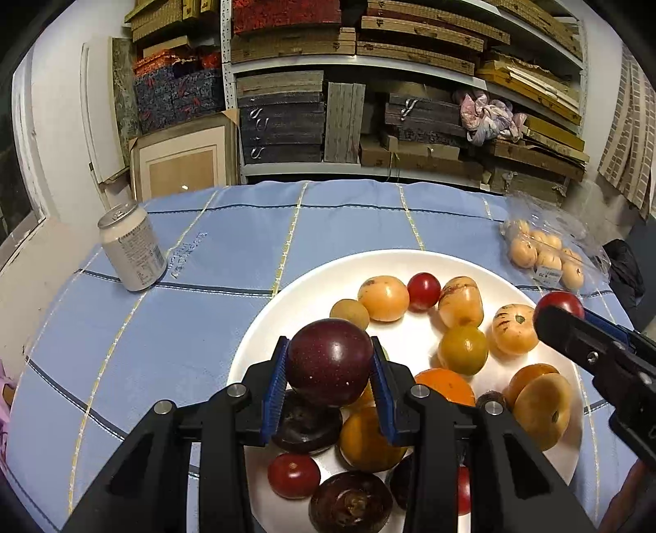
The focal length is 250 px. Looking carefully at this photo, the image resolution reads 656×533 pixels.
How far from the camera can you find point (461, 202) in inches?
14.70

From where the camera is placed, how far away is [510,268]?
262 mm

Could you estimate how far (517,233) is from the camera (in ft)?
0.863

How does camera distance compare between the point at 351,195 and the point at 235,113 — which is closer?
the point at 351,195

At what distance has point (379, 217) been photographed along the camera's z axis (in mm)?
335

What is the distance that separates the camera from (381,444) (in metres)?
0.102

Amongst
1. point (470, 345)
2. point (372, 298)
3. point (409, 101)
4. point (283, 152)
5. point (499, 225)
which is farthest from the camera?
point (283, 152)

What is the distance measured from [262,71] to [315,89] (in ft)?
0.851

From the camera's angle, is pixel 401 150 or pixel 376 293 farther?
pixel 401 150

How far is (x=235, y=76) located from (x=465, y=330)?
125.4 cm

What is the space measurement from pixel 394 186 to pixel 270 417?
41.2 centimetres

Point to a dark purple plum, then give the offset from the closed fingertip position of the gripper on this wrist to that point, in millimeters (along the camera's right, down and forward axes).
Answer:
[328, 361], offset (0, -3, -34)

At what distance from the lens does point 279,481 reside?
9.2 cm

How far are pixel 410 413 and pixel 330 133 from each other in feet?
3.873

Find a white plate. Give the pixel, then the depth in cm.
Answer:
[328,268], 20.5 cm

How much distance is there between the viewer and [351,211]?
1.124 ft

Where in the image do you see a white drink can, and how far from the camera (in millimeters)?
(131, 252), 200 millimeters

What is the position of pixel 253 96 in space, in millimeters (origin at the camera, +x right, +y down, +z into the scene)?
(-338, -818, 873)

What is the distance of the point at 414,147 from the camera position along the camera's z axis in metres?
0.992

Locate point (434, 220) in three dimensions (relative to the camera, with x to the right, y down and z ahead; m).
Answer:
(0.152, -0.085, 0.336)
